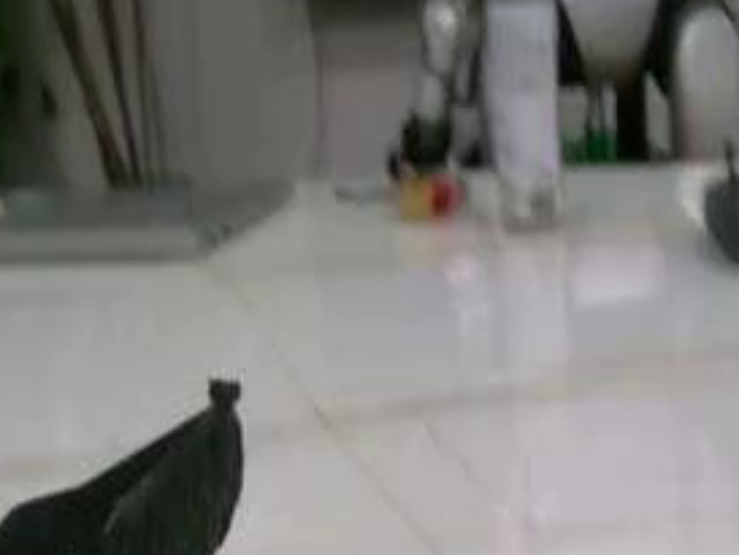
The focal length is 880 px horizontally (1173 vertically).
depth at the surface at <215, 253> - 823 mm
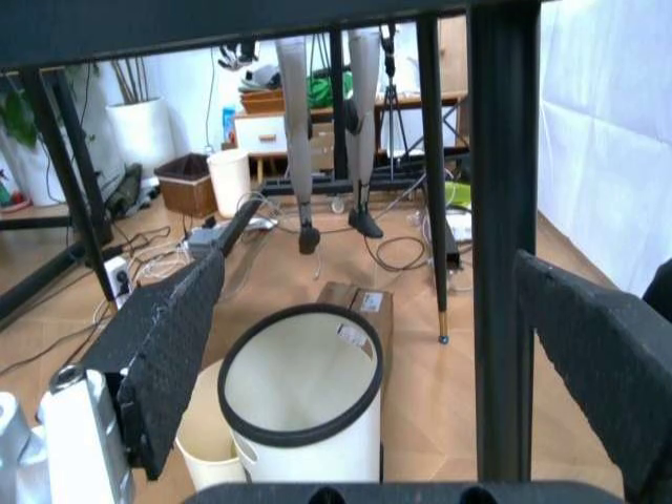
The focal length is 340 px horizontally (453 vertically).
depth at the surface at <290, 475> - 410 mm
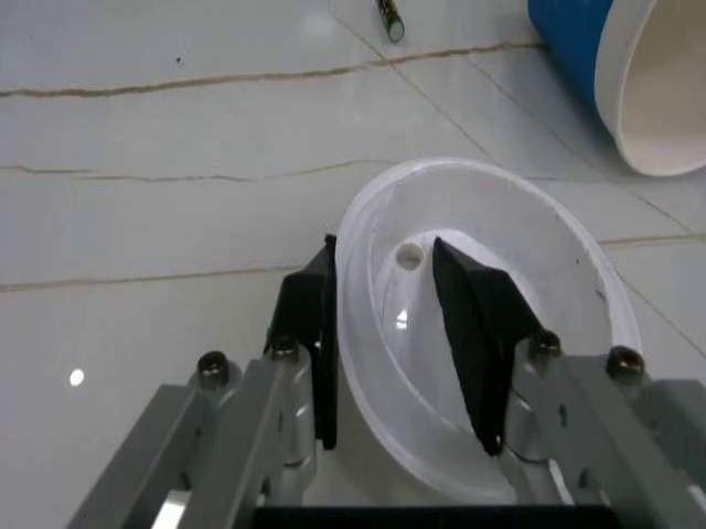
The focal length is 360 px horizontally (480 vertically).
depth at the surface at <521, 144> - 165 mm
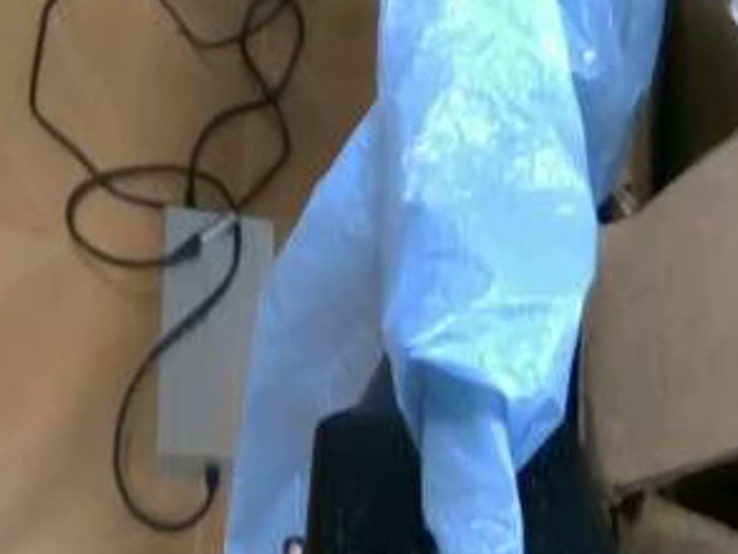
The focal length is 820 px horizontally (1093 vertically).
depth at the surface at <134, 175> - 1039 mm
